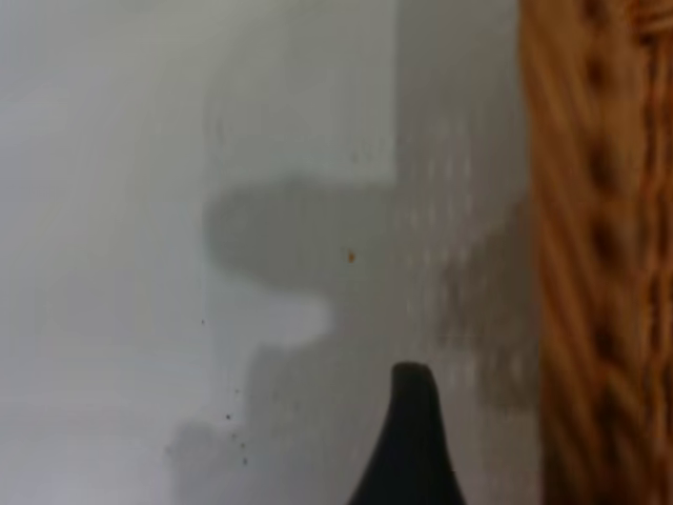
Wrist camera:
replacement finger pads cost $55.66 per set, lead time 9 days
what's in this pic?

A blurry close-up of a pale surface with shadows and a few dark specks, a brown woven item along the right side and a dark gripper tip at the bottom.

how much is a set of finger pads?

$55.66 per set

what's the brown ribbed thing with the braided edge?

It looks like the side of a woven wicker basket.

Find the distance between the pale table seen at x=106, y=210 and the camera. In m, please. Answer in JSON.

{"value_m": 0.188}

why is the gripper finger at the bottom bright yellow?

It isn't yellow, the finger at the bottom is black.

Distance of pixel x=464, y=431 relative to the pale table seen at x=106, y=210 in m? Answer in JSON.

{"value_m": 0.120}

